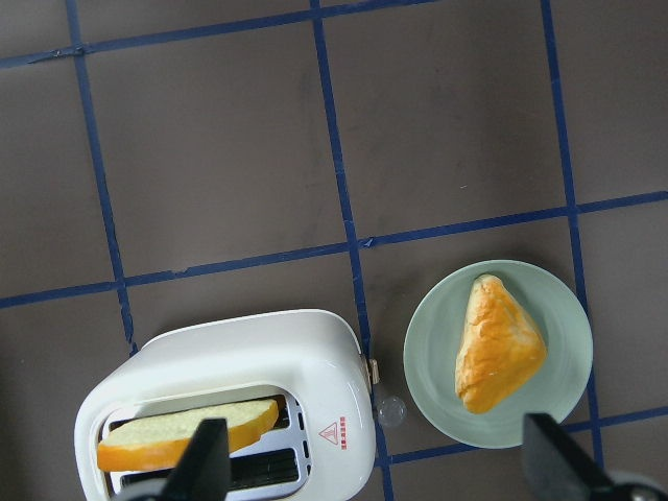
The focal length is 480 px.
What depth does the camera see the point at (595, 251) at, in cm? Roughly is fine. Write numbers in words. fifty-two centimetres
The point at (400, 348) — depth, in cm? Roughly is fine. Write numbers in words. fifty-two centimetres
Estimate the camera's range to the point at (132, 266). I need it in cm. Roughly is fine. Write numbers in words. fifty centimetres
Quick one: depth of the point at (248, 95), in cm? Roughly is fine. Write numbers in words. forty-nine centimetres
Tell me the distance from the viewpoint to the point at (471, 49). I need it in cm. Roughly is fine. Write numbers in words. fifty centimetres
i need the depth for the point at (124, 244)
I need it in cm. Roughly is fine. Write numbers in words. fifty centimetres
